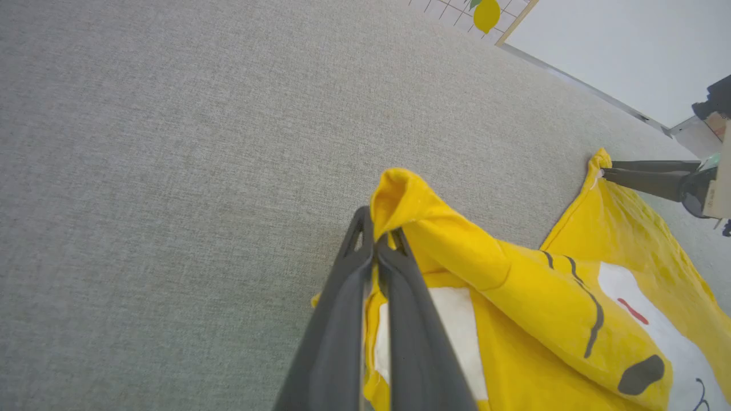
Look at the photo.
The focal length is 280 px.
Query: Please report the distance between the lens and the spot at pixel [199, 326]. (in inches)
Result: around 5.1 in
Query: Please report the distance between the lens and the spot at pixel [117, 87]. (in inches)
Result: around 6.3 in
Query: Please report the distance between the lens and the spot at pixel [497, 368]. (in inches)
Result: around 6.3 in
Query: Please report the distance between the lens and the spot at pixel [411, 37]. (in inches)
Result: around 11.2 in
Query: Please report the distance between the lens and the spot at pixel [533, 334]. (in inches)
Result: around 6.4 in
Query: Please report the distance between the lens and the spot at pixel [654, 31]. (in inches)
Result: around 35.2 in
